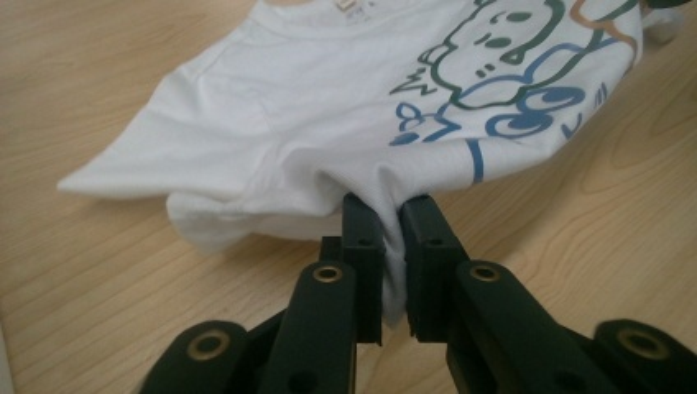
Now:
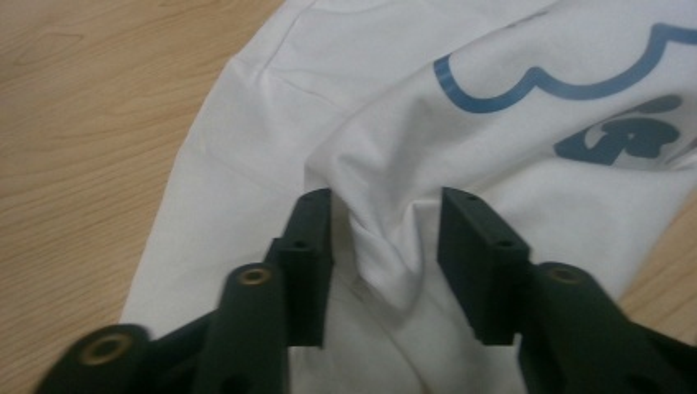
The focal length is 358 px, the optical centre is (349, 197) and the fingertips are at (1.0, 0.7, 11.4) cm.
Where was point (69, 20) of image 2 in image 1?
[62, 55]
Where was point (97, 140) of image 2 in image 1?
[83, 120]
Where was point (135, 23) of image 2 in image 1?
[110, 55]
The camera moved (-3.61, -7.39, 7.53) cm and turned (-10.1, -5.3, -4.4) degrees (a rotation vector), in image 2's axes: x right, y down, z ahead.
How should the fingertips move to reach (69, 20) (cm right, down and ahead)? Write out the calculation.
In image 1: (62, 55)
Lens distortion: small
Without the rotation = (62, 55) rotated by (10.1, 5.3, 4.4) degrees = (104, -33)
Parallax in y = -33 - 20 = -53 px
Pixels from centre = -33 - 197 = -230 px
Depth = (focal length * move down - pixels from centre * move ahead) / parallax = (358 * (-7.39) - (-230) * 7.53) / (-53) = (-2645.62 - (-1731.9)) / (-53) = -913.72 / (-53) = 17.2 cm
Right of the camera = (x - centre x) * depth / focal length = (69 - 349) * 17.2 / 358 = -13.5 cm
Down from the camera = (y - centre y) * depth / focal length = (20 - 197) * 17.2 / 358 = -8.5 cm
Offset = (right, down, depth) - fingertips = (-13.5, -8.5, 17.2) - (1.0, 0.7, 11.4) = (-14.5, -9.2, 5.8) cm
If I closed now, would that point be between the fingertips? no
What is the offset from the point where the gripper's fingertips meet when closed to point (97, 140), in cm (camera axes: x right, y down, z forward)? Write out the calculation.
In image 1: (83, 120)
Lens distortion: small
Without the rotation = (83, 120) rotated by (10.1, 5.3, 4.4) degrees = (127, 38)
Parallax in y = 38 - 140 = -102 px
Pixels from centre = 38 - 197 = -159 px
Depth = (focal length * move down - pixels from centre * move ahead) / parallax = (358 * (-7.39) - (-159) * 7.53) / (-102) = (-2645.62 - (-1197.27)) / (-102) = -1448.35 / (-102) = 14.2 cm
Right of the camera = (x - centre x) * depth / focal length = (97 - 349) * 14.2 / 358 = -10.0 cm
Down from the camera = (y - centre y) * depth / focal length = (140 - 197) * 14.2 / 358 = -2.3 cm
Offset = (right, down, depth) - fingertips = (-10.0, -2.3, 14.2) - (1.0, 0.7, 11.4) = (-11.0, -3.0, 2.8) cm
If I closed now, would that point be between the fingertips? no
